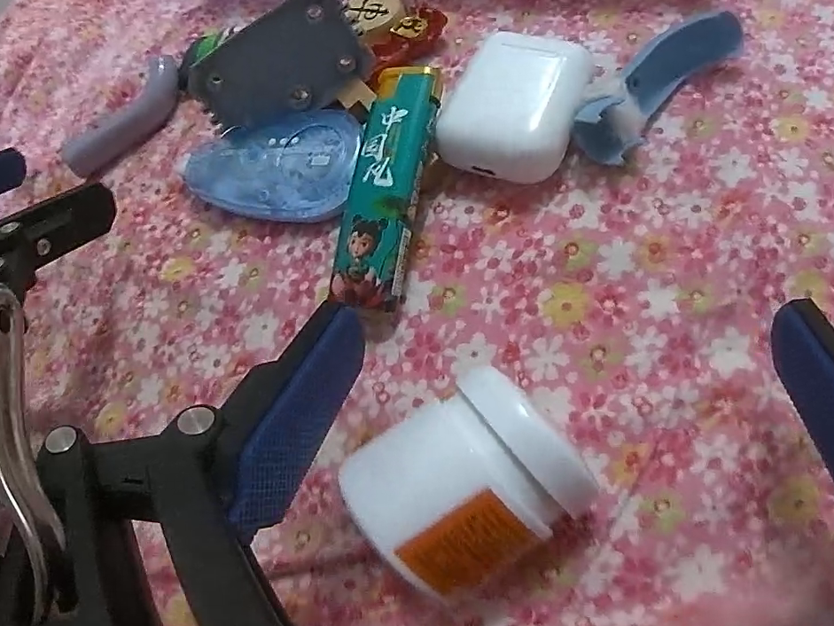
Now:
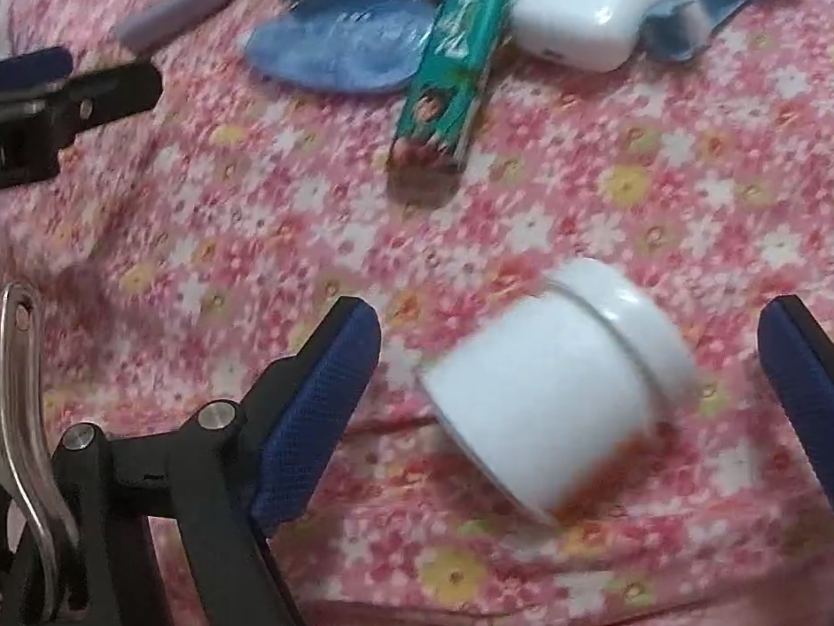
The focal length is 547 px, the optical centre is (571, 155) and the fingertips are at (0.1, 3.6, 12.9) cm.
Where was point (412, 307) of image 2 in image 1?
[368, 443]
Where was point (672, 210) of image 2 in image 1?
[614, 326]
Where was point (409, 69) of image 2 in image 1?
[340, 196]
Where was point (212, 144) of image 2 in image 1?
[163, 280]
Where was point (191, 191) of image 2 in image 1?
[150, 330]
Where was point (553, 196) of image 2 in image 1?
[494, 323]
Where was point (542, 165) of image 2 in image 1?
[481, 290]
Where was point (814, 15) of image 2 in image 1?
[755, 86]
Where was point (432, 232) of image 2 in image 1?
[379, 367]
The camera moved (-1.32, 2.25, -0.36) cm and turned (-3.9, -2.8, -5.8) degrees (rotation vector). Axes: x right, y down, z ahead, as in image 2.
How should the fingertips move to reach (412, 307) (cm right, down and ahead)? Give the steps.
In image 1: (368, 443)
Lens distortion: too large to triangulate
Estimated depth ~ 13.2 cm
Right of the camera ~ -4.1 cm
Down from the camera ~ 3.9 cm
From the fingertips = (right, down, depth) - fingertips = (-4.1, 3.9, 13.2) - (0.1, 3.6, 12.9) = (-4.2, 0.3, 0.3) cm
Is that point where the fingertips would close? maybe
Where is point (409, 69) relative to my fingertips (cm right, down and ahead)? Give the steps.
In image 1: (340, 196)
Lens distortion: small
With the camera's turn undone = (340, 196) rotated by (3.9, 2.8, 5.8) degrees = (370, 137)
Shift in y = 137 - 69 = 68 px
Pixels from centre = 137 - 155 = -18 px
Depth = (focal length * move down - pixels from centre * move ahead) / shift = (547 * 2.25 - (-18) * (-0.36)) / 68 = (1230.75 - 6.48) / 68 = 1224.27 / 68 = 18.0 cm
Right of the camera ~ -5.5 cm
Down from the camera ~ -2.9 cm
From the fingertips = (right, down, depth) - fingertips = (-5.5, -2.9, 18.0) - (0.1, 3.6, 12.9) = (-5.6, -6.5, 5.1) cm
Is that point where the fingertips would close? no
